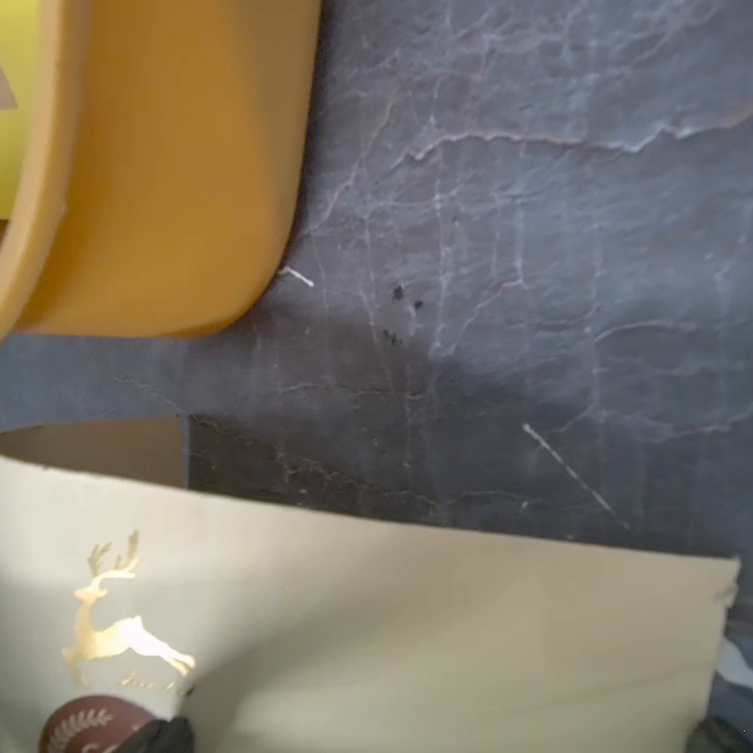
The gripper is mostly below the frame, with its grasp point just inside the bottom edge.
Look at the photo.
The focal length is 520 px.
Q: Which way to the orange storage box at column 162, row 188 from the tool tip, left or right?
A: Left.
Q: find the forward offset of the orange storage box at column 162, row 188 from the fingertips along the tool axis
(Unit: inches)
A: 2.2 inches.
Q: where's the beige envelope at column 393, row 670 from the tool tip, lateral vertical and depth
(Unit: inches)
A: 0.3 inches to the left, then 0.6 inches up, then 0.1 inches forward.
